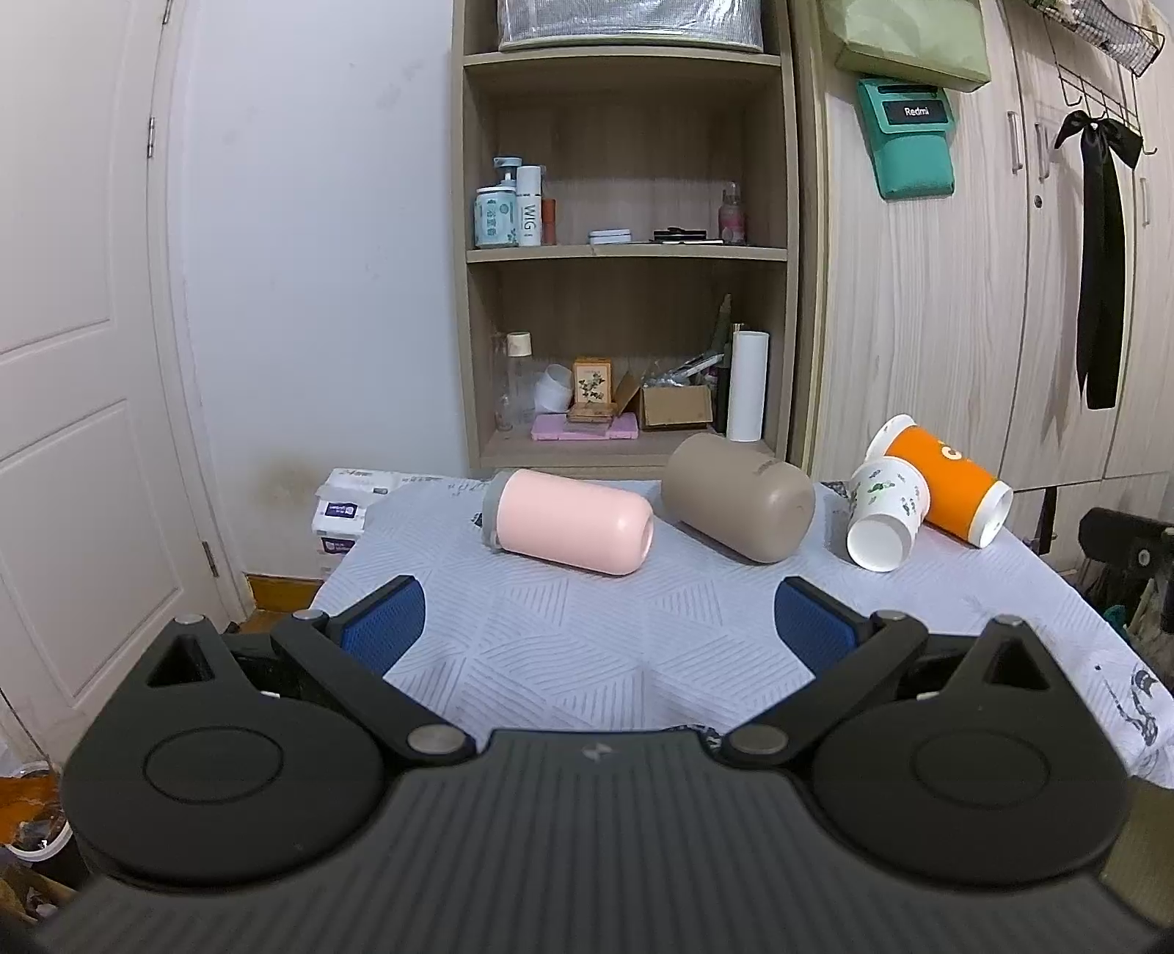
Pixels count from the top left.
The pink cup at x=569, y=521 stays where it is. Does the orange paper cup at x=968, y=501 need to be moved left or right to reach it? left
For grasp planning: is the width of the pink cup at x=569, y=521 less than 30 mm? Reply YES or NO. NO
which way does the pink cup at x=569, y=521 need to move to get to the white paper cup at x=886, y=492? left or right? right
